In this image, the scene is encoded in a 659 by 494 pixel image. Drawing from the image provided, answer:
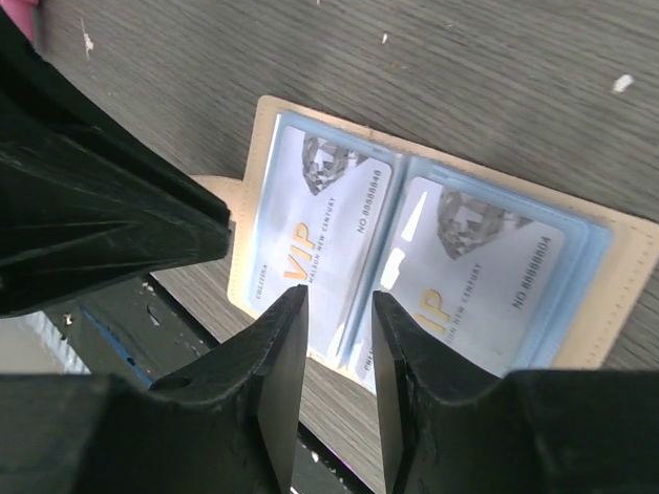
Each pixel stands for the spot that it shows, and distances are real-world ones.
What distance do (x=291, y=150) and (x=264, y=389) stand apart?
0.14 meters

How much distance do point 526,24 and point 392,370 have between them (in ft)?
0.39

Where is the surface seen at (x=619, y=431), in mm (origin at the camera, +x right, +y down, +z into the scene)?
(20, 13, 31)

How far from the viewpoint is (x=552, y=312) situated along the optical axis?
0.465 ft

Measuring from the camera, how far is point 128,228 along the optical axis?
15.1 cm

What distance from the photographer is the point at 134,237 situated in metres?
0.15

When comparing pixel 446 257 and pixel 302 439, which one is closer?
pixel 446 257

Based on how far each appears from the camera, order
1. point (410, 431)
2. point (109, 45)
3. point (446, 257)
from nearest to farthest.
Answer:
1. point (410, 431)
2. point (446, 257)
3. point (109, 45)

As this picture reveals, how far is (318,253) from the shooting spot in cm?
19.3

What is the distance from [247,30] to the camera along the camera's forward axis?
201mm

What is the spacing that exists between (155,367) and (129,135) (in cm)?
18.3

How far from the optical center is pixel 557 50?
0.14 meters

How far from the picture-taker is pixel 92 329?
1.041 ft

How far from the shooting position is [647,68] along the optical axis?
12.3 cm

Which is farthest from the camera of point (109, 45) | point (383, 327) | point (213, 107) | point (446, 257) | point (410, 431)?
point (109, 45)

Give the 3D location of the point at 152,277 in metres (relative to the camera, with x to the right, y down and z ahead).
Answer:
(-0.107, 0.018, 0.277)

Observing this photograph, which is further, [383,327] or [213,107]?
[213,107]

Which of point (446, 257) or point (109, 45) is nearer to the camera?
point (446, 257)

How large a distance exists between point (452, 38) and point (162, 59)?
0.509ft

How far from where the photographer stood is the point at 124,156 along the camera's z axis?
14.6 cm

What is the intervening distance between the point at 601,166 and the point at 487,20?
5.9 centimetres

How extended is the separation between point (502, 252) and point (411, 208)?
0.115ft

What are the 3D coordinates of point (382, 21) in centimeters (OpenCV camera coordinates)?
(1.9, -8.2, 16.5)
